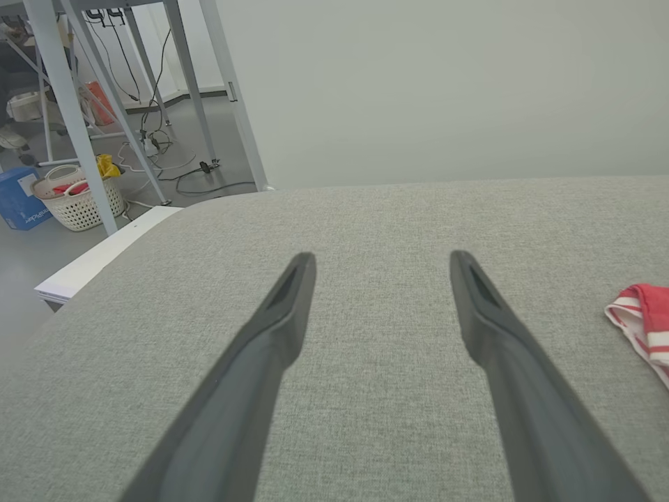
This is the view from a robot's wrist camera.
How far off is the blue box located at (14, 202) from whoever took this picture (metres)?
1.37 meters.

From this vantage point, how far off is the surface at (640, 56) (metres)?
0.44 meters.

Give an estimate of the distance between the blue box located at (14, 202) and the surface at (32, 61). Answer in metres.
1.11 meters.

camera to the surface at (49, 110) distance pls
Answer in metres.
2.09 meters.

Report the depth value at the basket located at (74, 206). Answer in metres.
1.27 meters.

Does the surface at (32, 61) or the surface at (70, 217) sit farther from the camera?
The surface at (32, 61).

